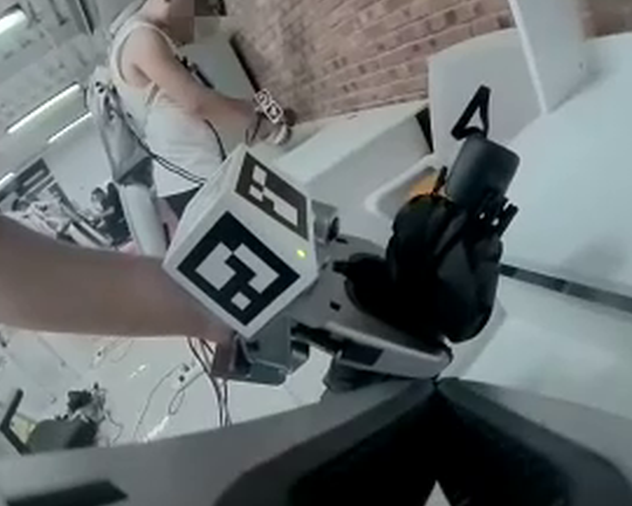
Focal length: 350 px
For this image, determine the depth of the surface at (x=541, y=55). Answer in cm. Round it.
46 cm

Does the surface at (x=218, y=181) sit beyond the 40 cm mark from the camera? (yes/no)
no

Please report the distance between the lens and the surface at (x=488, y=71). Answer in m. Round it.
0.79 m

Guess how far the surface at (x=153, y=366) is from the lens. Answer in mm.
2298 mm

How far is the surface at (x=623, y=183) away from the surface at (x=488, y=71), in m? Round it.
0.67 m

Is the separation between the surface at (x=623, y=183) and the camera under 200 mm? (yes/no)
no

